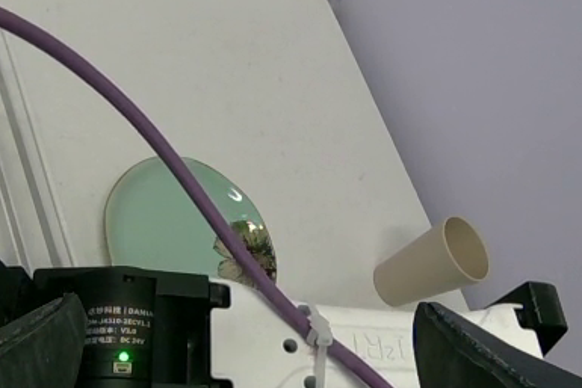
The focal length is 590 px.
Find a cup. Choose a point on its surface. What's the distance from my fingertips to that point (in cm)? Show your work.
Where the fingertips would meet: at (246, 311), depth ≈ 14.9 cm
Cup: at (445, 260), depth ≈ 69.1 cm
Ahead = object depth - fingertip depth = 69.1 - 14.9 = 54.2 cm
Right of the fingertips ≈ 21.1 cm
Down from the fingertips ≈ 0.5 cm
Total distance = sqrt(ahead^2 + right^2 + down^2) = sqrt(54.2^2 + 21.1^2 + 0.5^2) = 58.2 cm
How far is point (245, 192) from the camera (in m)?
0.706
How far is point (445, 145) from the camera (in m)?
0.956
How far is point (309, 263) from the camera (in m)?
0.722
